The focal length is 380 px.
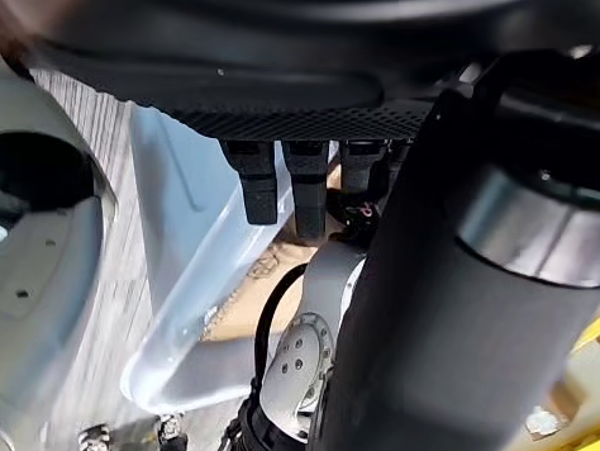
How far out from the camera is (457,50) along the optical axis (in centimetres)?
4.7

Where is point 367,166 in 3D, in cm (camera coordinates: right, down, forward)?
(2.6, -2.3, 14.5)

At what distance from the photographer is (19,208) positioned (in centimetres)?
28.5

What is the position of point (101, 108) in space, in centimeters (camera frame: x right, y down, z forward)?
(-32.9, -19.6, 66.9)

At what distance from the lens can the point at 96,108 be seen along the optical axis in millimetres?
664

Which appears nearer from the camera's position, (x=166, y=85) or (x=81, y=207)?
(x=166, y=85)

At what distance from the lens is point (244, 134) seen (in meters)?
0.098

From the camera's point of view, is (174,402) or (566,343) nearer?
(566,343)

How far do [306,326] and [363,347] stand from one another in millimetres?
155

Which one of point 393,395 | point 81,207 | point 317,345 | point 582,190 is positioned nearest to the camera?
point 582,190

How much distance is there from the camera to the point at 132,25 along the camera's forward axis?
50mm

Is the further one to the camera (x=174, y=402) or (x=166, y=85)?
(x=174, y=402)

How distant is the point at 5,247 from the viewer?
25.4 centimetres

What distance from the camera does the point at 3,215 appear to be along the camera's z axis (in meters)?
0.287

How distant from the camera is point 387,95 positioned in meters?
0.060

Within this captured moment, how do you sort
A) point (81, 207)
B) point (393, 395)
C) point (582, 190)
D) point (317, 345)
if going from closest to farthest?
point (582, 190) < point (393, 395) < point (317, 345) < point (81, 207)

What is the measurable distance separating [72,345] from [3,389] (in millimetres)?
49

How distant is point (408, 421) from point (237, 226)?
162 mm

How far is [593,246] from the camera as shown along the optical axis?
0.148ft

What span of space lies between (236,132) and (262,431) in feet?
0.651

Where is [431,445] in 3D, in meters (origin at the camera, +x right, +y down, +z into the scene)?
(0.023, 0.039, 0.067)

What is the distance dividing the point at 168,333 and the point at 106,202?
0.446ft

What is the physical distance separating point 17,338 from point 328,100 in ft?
0.754
